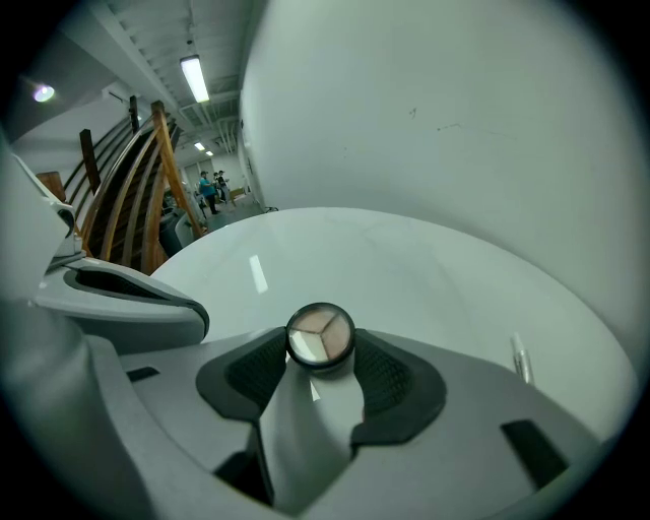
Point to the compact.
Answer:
(320, 335)

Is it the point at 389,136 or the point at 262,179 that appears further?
the point at 262,179

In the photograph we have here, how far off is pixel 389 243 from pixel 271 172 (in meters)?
1.533

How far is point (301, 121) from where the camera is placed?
0.588 metres

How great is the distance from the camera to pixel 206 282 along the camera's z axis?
0.657 ft

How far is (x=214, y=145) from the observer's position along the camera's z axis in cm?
337.7

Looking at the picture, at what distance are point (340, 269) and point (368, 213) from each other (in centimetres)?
19.4

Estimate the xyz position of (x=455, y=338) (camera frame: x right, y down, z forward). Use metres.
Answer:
(0.114, 0.071, 0.098)

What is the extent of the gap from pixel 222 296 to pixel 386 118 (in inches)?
18.79

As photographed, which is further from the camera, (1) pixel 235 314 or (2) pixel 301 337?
(1) pixel 235 314

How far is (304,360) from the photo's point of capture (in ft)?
0.288

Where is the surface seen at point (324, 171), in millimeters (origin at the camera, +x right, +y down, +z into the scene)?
(5, -353, 591)

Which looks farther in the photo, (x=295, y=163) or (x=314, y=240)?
(x=295, y=163)

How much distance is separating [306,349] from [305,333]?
0.035 ft

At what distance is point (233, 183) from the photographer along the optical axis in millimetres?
4084

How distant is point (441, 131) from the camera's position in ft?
0.638

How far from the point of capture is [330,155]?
515 mm

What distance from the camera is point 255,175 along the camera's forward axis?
2.490 meters
